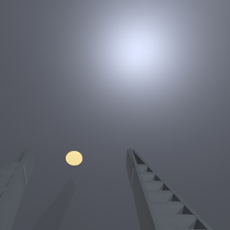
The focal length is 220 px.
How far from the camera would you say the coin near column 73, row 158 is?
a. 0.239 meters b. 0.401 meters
a.
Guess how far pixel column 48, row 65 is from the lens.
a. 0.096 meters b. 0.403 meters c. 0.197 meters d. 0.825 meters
c.
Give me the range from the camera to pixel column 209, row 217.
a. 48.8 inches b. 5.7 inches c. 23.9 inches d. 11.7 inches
d.
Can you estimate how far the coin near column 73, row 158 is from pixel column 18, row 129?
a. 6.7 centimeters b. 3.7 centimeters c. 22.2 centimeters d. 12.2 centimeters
a.
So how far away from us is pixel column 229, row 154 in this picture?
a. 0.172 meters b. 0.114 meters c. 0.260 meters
c.
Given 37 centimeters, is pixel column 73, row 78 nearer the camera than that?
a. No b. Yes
b.
